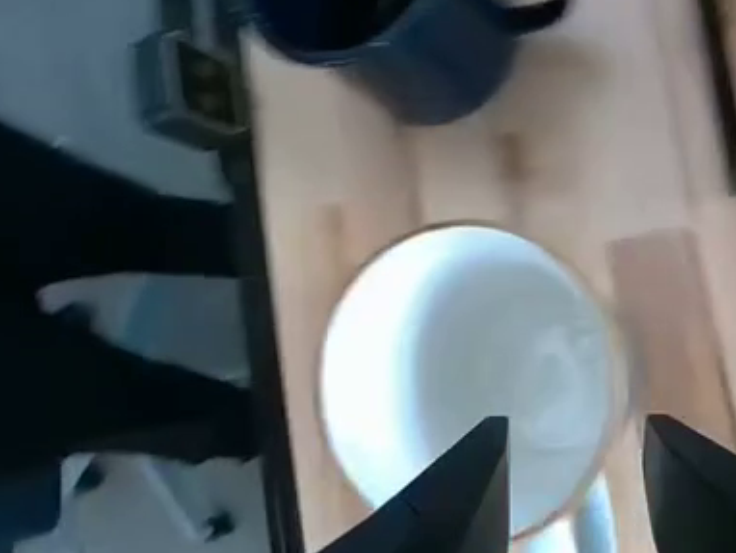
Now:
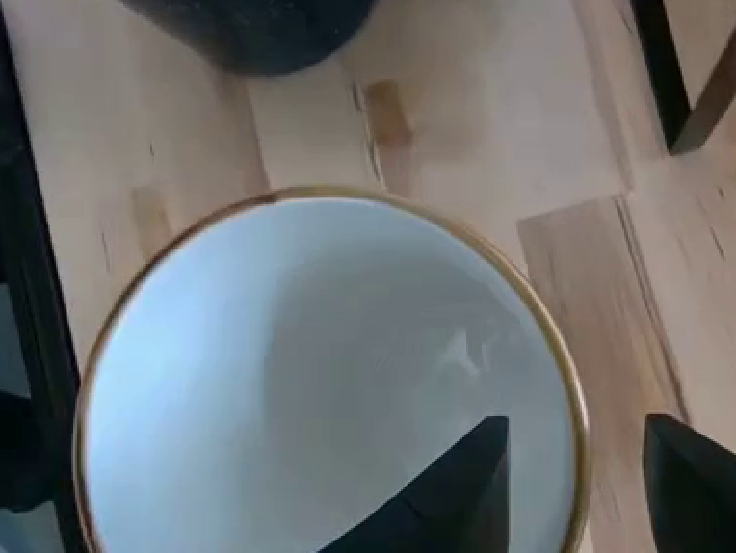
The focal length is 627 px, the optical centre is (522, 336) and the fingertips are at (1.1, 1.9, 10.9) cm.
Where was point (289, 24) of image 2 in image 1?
[443, 86]
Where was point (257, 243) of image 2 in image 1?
[420, 262]
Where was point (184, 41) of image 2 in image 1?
[372, 102]
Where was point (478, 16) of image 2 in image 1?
[586, 82]
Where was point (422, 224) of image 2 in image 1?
[531, 248]
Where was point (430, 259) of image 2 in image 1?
[535, 275]
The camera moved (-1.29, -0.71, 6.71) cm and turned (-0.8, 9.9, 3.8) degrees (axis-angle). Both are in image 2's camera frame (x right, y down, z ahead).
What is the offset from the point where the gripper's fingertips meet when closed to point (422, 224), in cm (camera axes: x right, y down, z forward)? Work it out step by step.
In image 1: (531, 248)
Lens distortion: small
With the camera's turn undone = (531, 248) rotated by (0.8, -9.9, -3.8) degrees = (416, 241)
Parallax in y = 241 − 224 = 17 px
Pixels from centre = 241 − 336 = -95 px
Depth = (focal length × move down − pixels from centre × move ahead) ÷ parallax = (627 × (-0.71) − (-95) × 6.71) ÷ 17 = (-445.17 − (-637.45)) ÷ 17 = 192.28 ÷ 17 = 11.3 cm
Right of the camera = (x − centre x) × depth ÷ focal length = (422 − 522) × 11.3 ÷ 627 = -1.8 cm
Down from the camera = (y − centre y) × depth ÷ focal length = (224 − 336) × 11.3 ÷ 627 = -2.0 cm
Offset = (right, down, depth) − fingertips = (-1.8, -2.0, 11.3) − (1.1, 1.9, 10.9) = (-2.9, -3.9, 0.4) cm
Between the fingers? no
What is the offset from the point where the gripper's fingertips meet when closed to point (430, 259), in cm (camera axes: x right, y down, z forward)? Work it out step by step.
In image 1: (535, 275)
Lens distortion: small
With the camera's turn undone = (535, 275) rotated by (0.8, -9.9, -3.8) degrees = (421, 268)
Parallax in x = 421 − 430 = -9 px, too small to triangulate
Estimated depth ≈ 12.7 cm
Right of the camera = (x − centre x) × depth ÷ focal length = (430 − 522) × 12.7 ÷ 627 = -1.9 cm
Down from the camera = (y − centre y) × depth ÷ focal length = (259 − 336) × 12.7 ÷ 627 = -1.6 cm
Offset = (right, down, depth) − fingertips = (-1.9, -1.6, 12.7) − (1.1, 1.9, 10.9) = (-3.0, -3.5, 1.8) cm
Between the fingers? no
